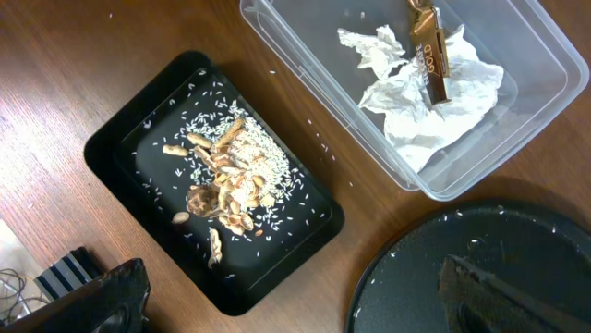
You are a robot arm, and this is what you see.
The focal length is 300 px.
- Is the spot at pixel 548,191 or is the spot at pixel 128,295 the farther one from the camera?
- the spot at pixel 548,191
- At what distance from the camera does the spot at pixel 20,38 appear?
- 14.8 inches
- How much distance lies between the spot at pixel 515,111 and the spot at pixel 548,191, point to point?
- 5.1 inches
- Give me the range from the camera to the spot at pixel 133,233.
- 15.1 inches
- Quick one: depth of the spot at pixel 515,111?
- 13.2 inches
